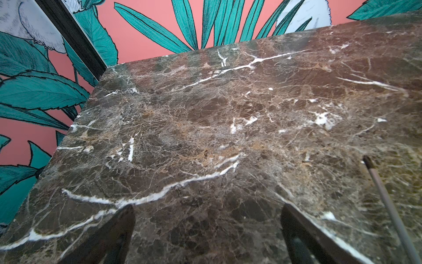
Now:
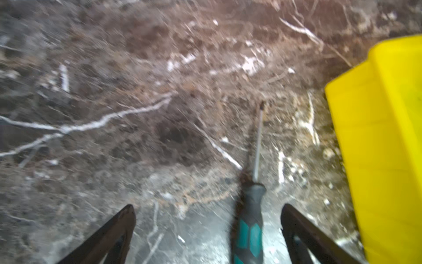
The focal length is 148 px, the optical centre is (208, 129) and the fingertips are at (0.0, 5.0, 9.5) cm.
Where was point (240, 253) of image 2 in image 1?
out of view
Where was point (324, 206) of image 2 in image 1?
out of view
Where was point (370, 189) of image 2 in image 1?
out of view
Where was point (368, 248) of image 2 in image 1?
out of view
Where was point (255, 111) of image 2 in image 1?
[358, 172]
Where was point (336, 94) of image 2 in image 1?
out of view
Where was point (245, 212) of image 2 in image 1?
out of view
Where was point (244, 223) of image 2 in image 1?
out of view
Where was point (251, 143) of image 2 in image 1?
[377, 222]
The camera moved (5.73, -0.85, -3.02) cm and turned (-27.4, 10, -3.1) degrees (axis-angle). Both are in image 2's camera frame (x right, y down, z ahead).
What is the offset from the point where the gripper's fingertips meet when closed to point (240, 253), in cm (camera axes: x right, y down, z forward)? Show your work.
In image 1: out of view, so can't triangulate
Depth ≈ 15.4 cm
Right of the camera ≈ 3.3 cm
Down from the camera ≈ 12.1 cm
From the fingertips = (right, down, depth) - fingertips = (3.3, 12.1, 15.4) - (0.0, 5.0, 9.5) = (3.3, 7.1, 5.9) cm
Between the fingers? no
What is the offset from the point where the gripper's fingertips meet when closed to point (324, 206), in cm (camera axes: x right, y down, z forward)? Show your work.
In image 1: out of view, so can't triangulate
Depth ≈ 18.8 cm
Right of the camera ≈ 14.7 cm
Down from the camera ≈ 9.3 cm
From the fingertips = (right, down, depth) - fingertips = (14.7, 9.3, 18.8) - (0.0, 5.0, 9.5) = (14.7, 4.3, 9.3) cm
Between the fingers? no
